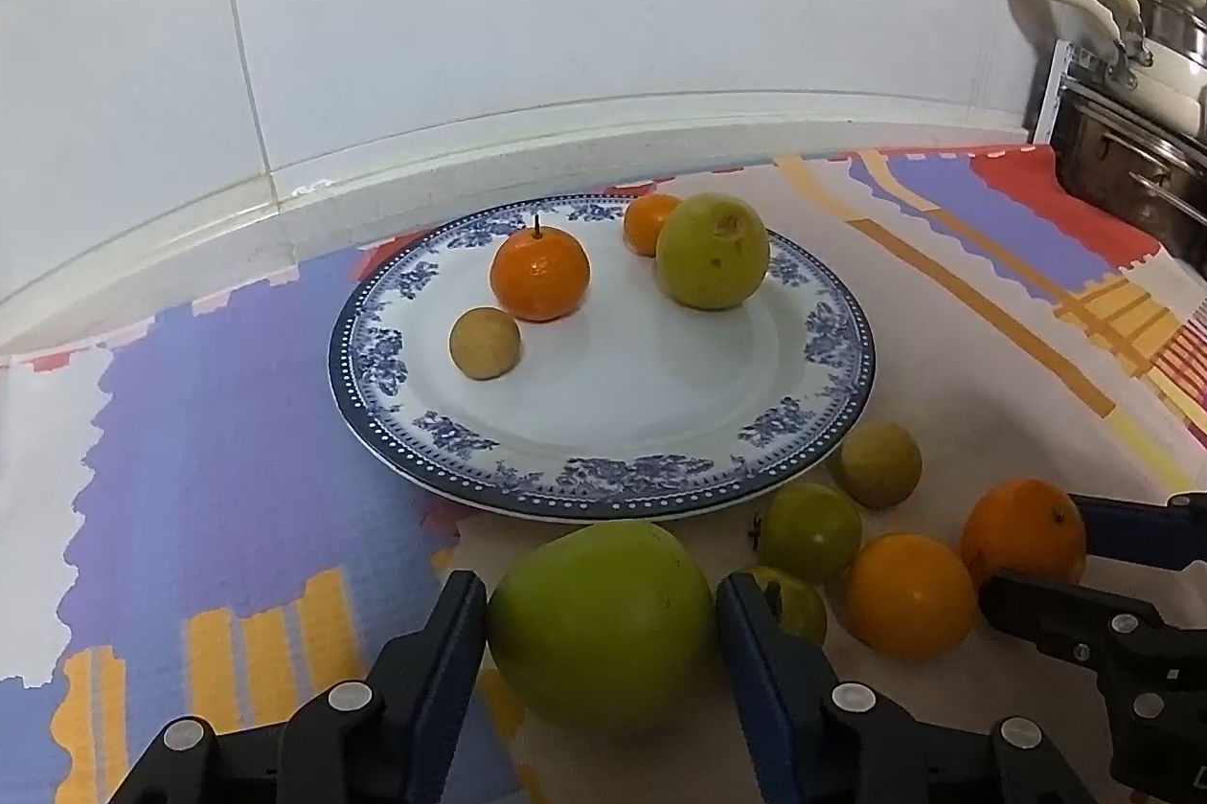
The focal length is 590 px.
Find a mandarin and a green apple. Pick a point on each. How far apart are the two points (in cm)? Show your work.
Mandarin: at (539, 278), depth: about 22.7 cm
Green apple: at (711, 252), depth: about 22.1 cm
Gap across the image: about 6.8 cm
Depth gap = 22.7 - 22.1 = 0.6 cm
Total distance = sqrt(gap across the image^2 + depth gap^2) = sqrt(6.8^2 + 0.6^2) = 6.8 cm
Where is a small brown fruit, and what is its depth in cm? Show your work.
Location: (485, 345)
Opposite edges: (478, 307), (492, 379)
Apparent size = sqrt((492 - 478)^2 + (379 - 307)^2) = 73 px
Physical size: about 2.7 cm
Depth = focal length * physical size / apparent size = 590 * 2.7 / 73 = 21.8 cm
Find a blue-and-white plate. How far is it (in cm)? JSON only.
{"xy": [837, 399], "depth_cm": 19.5}
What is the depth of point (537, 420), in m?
0.202
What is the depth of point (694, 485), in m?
0.169
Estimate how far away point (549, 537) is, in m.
0.171
